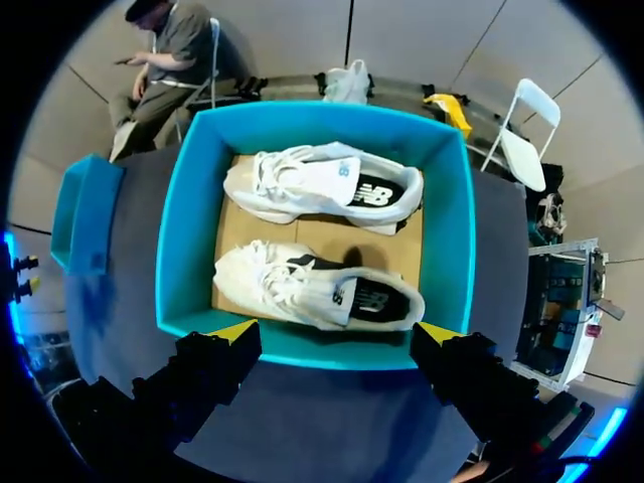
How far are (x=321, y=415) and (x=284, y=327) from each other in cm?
20.8

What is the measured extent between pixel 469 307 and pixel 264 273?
0.792ft

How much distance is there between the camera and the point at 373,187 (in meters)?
0.298

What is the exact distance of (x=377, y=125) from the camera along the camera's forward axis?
0.805 feet

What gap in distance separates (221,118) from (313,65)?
4.362 feet

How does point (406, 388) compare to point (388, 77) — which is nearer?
point (406, 388)

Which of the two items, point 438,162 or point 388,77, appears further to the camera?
point 388,77

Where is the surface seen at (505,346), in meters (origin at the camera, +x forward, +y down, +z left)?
(0.331, 0.229, -0.390)

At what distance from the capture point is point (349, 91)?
1.070 metres

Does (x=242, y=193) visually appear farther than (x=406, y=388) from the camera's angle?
No

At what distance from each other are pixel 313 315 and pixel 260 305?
7.3 centimetres

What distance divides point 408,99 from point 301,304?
5.463ft

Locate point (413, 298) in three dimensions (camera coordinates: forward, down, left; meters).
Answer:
(0.221, 0.057, -0.085)

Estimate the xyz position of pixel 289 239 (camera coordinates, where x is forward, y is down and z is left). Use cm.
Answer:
(33.3, -1.2, 7.5)

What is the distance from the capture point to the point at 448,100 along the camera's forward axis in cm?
107.5

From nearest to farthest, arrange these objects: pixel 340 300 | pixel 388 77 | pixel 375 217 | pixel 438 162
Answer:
pixel 340 300 < pixel 375 217 < pixel 438 162 < pixel 388 77

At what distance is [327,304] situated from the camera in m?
0.221

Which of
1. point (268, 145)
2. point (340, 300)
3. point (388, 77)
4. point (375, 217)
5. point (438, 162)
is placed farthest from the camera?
point (388, 77)

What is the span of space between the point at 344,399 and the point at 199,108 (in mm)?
1964

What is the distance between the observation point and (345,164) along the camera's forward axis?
240mm

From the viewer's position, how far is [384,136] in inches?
10.55

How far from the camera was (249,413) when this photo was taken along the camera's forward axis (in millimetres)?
304

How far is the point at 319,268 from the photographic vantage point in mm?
246
